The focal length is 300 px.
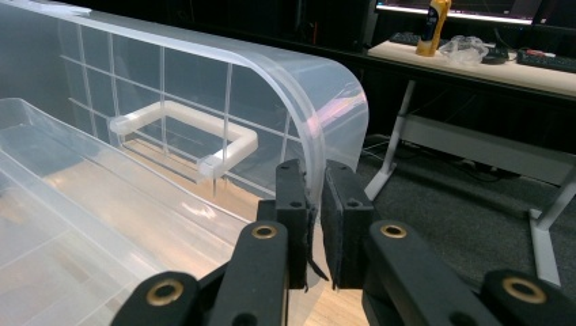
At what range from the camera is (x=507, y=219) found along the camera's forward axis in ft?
4.632

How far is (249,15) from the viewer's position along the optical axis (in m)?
1.450

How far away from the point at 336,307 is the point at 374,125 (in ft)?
5.478

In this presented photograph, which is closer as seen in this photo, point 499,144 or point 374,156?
point 499,144

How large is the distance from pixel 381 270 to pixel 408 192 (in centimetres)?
160.1

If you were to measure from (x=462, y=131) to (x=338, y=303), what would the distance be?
1.308m

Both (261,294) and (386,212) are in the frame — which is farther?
(386,212)

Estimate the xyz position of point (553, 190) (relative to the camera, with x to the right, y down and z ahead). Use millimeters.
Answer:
(1479, 150, 1623)

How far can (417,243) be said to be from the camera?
0.219ft

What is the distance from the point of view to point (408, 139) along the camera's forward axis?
4.876ft

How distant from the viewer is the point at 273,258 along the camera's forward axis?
6.3 centimetres

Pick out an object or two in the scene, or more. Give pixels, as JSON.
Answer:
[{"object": "white handle", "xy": [209, 124]}]

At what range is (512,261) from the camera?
1.206 metres

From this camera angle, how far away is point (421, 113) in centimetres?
151.0

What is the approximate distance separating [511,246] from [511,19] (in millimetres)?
923

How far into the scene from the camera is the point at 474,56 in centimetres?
91.6

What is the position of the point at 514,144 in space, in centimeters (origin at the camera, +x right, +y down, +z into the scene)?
(99.3, -8.4, 127.7)

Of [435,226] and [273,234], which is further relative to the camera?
[435,226]
